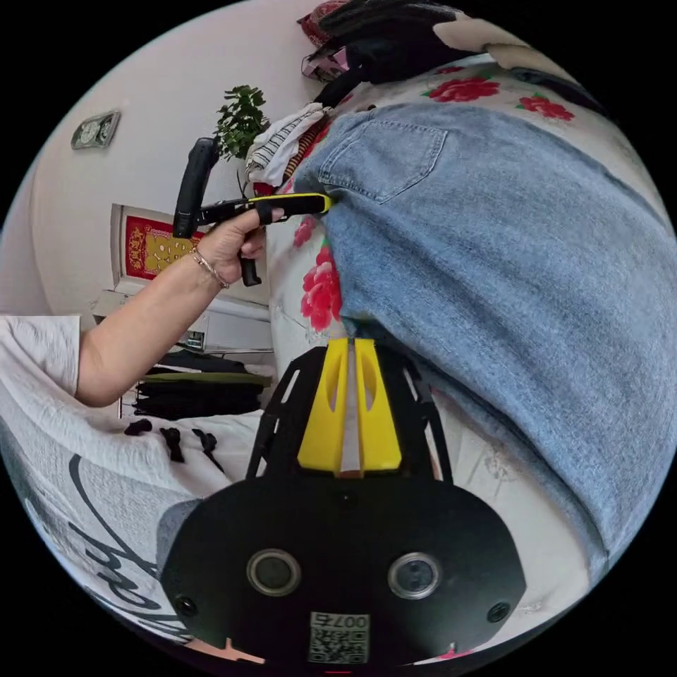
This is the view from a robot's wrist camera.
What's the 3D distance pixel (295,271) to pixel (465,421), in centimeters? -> 29.3 cm
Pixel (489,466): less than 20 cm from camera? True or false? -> true
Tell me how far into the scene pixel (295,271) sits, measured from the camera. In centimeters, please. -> 29.5 cm
